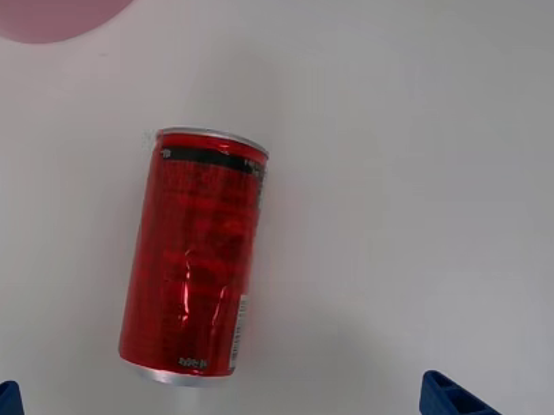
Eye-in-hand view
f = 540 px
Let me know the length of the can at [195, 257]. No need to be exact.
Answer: 10 centimetres.
